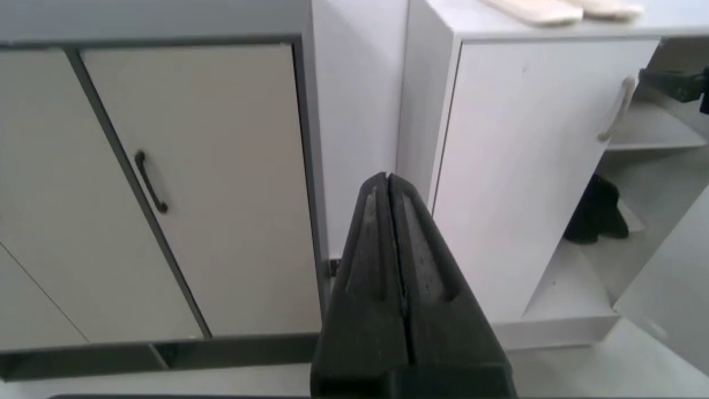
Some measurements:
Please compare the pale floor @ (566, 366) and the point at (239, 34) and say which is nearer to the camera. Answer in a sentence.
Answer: Depth-wise, of the pale floor @ (566, 366) and the point at (239, 34), the nearer is the point at (239, 34).
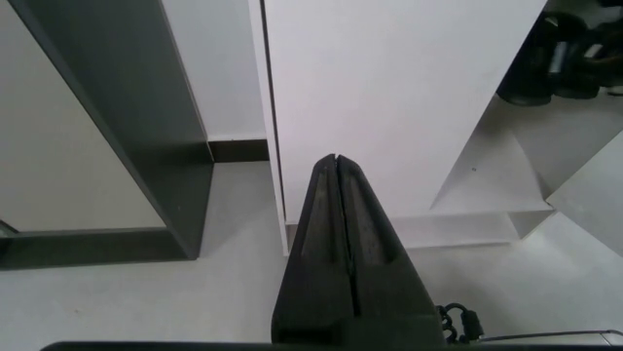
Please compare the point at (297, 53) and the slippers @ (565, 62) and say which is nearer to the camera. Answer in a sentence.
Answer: Depth-wise, of the point at (297, 53) and the slippers @ (565, 62), the nearer is the point at (297, 53).
